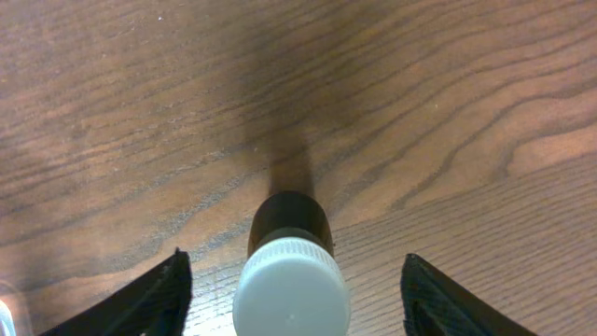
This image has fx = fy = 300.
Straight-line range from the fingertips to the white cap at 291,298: 2 centimetres.
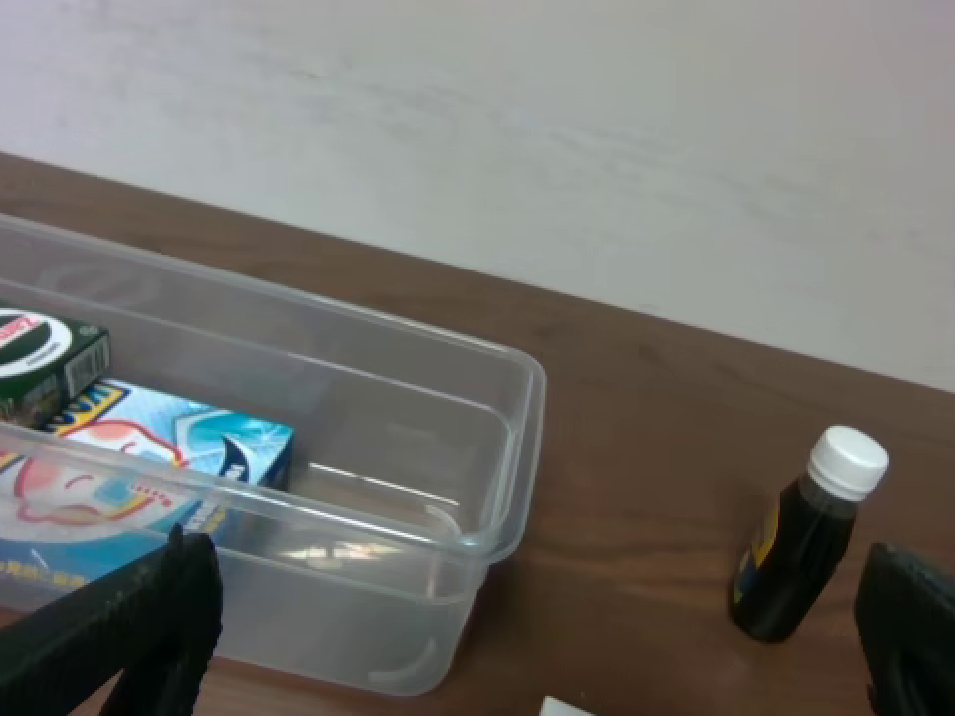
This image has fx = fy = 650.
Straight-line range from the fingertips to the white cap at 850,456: 23 centimetres.
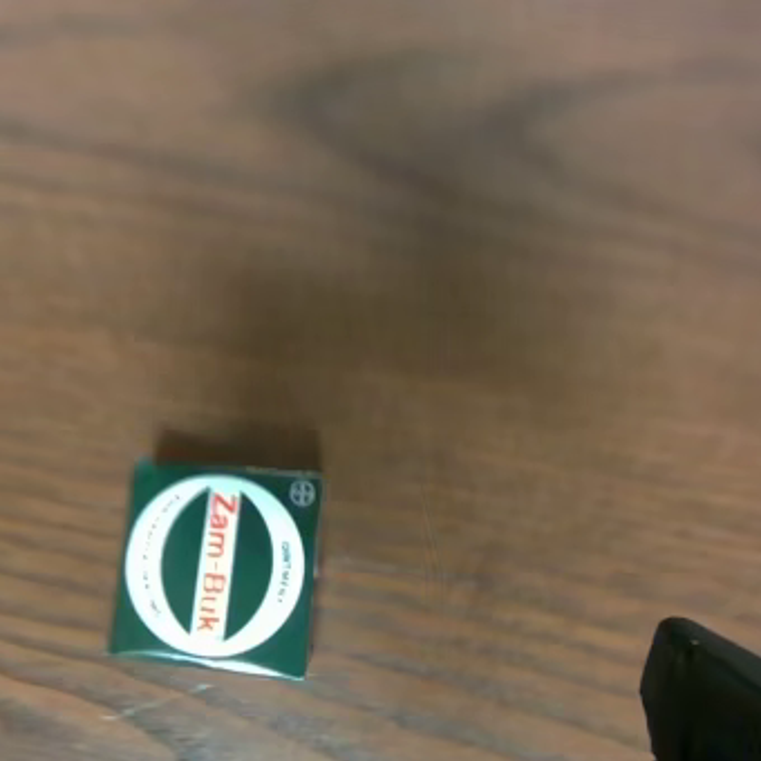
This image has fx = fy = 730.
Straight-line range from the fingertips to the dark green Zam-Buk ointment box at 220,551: 13 centimetres.
